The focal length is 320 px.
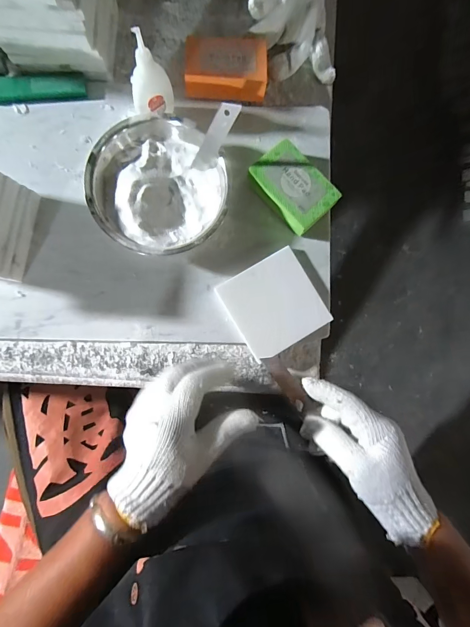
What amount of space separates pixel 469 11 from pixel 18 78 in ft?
4.961

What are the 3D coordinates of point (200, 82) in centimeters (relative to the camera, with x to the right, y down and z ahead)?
(-3.9, -26.0, 36.3)

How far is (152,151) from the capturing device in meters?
0.355

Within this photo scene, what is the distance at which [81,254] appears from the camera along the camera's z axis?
1.214 feet

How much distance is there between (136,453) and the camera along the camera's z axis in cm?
28.7

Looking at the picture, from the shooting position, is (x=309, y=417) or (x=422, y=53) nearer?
(x=309, y=417)

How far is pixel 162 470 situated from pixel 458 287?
1.442 meters

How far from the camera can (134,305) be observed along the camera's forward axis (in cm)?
37.3

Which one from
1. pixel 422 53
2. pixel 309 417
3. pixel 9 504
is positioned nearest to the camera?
pixel 309 417

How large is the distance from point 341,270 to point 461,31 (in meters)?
0.920

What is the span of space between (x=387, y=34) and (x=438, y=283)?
1056 millimetres

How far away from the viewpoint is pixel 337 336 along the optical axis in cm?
121.4

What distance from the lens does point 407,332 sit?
4.176 feet

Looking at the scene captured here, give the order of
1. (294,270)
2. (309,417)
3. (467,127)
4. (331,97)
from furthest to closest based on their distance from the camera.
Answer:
(467,127) > (331,97) > (294,270) > (309,417)

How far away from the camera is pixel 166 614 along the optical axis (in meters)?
0.176

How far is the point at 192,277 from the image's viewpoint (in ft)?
1.233

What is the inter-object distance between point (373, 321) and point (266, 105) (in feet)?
3.396

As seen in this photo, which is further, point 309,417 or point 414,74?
point 414,74

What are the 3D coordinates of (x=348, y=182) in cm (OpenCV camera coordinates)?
(42.7, -49.5, 121.3)

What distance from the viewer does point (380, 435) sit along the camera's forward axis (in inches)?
11.74

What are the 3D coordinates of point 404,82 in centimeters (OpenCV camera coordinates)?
(67.8, -92.5, 129.0)

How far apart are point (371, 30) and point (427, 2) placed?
0.719 feet

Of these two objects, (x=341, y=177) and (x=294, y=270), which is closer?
(x=294, y=270)
